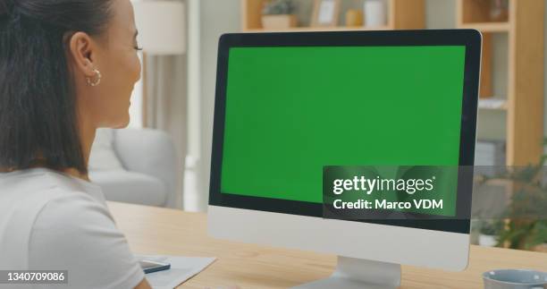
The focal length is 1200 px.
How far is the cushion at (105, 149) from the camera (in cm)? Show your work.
Edges: (105, 128), (105, 170)
Physical span ≈ 22.4 cm
Apparent span = 170 - 128 = 42 px
Distance from the camera = focal length × physical span / apparent span = 1200 × 22.4 / 42 = 640.0 cm
